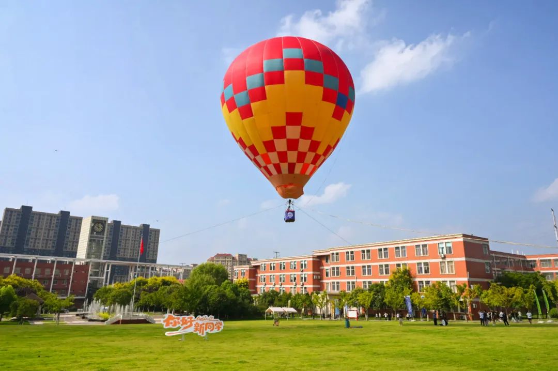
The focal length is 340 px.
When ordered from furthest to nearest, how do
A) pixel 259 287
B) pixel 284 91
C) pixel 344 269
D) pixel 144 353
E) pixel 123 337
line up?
1. pixel 259 287
2. pixel 344 269
3. pixel 123 337
4. pixel 284 91
5. pixel 144 353

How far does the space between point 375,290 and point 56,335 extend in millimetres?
37397

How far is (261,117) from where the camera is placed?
646 inches

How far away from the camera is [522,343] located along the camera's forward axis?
49.7 feet

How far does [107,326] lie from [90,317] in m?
17.4

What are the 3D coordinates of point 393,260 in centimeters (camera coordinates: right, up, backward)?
(1619, -1064, -4816)

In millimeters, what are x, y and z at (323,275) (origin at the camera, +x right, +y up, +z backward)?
(7906, -16135, -60906)

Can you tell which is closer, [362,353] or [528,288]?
[362,353]

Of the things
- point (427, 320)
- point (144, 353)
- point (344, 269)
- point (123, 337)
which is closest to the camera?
point (144, 353)

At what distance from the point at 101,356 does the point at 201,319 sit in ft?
22.2

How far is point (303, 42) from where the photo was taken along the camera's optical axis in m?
17.0

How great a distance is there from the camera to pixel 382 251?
50.0 meters

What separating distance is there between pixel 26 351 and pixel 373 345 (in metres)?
14.2

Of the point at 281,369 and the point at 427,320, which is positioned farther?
the point at 427,320

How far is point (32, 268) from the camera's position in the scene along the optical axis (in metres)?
76.2

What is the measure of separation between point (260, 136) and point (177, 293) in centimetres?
3055

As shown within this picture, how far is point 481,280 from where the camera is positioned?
133 feet

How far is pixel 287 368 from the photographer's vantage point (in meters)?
10.3

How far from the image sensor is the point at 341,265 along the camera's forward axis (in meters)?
56.2

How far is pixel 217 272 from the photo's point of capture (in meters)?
64.5

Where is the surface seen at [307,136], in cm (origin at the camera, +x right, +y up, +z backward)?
(140, 242, -1667)

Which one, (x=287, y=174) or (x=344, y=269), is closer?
(x=287, y=174)

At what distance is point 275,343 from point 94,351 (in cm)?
776
